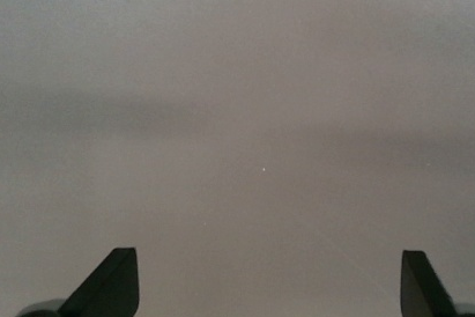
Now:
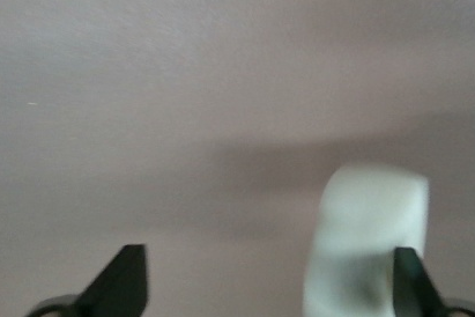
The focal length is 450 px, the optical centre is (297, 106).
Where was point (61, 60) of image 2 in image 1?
out of view
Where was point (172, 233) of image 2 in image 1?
out of view
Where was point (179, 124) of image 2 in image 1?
[3, 20]
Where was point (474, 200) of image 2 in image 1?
[220, 123]
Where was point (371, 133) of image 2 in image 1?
[148, 56]
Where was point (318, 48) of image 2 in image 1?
out of view
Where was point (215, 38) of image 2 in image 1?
out of view
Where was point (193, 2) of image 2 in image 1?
out of view
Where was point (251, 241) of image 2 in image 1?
[49, 122]
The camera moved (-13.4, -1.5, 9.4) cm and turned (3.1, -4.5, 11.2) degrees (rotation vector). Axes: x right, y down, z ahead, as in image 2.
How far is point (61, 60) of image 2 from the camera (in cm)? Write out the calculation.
Match in image 1: out of view, so can't triangulate
Depth ≈ 25.5 cm
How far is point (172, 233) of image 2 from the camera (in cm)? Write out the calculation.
Match in image 1: out of view, so can't triangulate
Depth ≈ 27.4 cm
